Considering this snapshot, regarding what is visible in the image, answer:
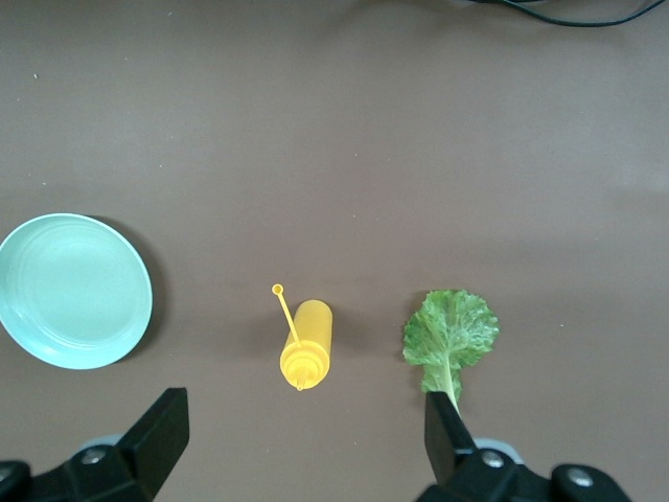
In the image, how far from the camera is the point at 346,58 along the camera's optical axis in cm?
46.8

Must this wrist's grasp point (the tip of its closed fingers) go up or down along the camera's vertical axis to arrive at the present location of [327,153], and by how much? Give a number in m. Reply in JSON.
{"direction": "up", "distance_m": 0.179}

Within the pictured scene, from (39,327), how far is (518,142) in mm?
649

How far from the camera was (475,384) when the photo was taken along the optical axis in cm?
53.6

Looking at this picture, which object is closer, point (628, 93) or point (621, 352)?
point (628, 93)

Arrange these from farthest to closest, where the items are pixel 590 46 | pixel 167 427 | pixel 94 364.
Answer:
pixel 94 364 → pixel 590 46 → pixel 167 427

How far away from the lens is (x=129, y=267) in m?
0.505

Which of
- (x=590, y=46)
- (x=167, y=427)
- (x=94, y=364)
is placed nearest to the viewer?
(x=167, y=427)

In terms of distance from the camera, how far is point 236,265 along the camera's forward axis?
1.679ft

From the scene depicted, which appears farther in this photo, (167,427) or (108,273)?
(108,273)

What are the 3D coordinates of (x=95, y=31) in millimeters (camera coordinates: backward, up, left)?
(-468, 258, 282)

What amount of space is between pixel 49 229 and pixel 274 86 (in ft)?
1.077

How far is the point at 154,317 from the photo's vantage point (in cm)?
52.5

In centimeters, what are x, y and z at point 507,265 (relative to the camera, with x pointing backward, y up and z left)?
(-50.7, -1.6, -21.4)

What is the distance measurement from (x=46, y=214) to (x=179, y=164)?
18.4 cm

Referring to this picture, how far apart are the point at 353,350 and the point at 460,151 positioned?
0.931 ft

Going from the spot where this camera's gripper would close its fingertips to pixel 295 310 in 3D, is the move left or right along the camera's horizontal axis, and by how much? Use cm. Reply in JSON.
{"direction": "left", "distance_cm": 4.3}

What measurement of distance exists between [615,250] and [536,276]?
102 mm

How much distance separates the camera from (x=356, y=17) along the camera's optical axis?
461 mm

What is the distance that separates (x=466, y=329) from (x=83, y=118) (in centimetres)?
53.6

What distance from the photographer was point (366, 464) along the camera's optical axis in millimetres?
557

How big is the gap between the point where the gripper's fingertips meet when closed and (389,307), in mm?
364

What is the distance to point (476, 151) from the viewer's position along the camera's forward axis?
1.588ft

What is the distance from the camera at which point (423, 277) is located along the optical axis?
511 millimetres

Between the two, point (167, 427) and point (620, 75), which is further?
point (620, 75)

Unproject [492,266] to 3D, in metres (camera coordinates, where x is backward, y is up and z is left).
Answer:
(-0.508, -0.017, -0.196)

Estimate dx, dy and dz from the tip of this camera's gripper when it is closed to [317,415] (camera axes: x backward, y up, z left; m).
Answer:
(-0.382, -0.161, 0.016)
